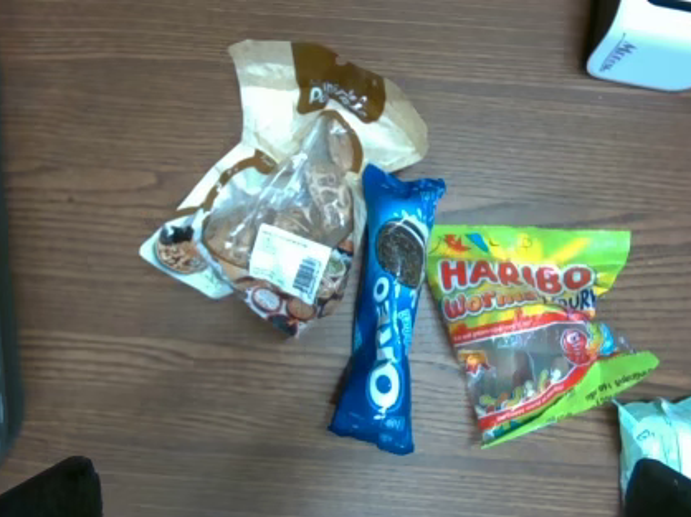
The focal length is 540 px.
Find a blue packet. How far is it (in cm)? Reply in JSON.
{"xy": [372, 415], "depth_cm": 35.6}
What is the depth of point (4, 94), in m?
0.401
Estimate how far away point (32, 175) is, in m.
0.398
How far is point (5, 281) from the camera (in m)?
0.379
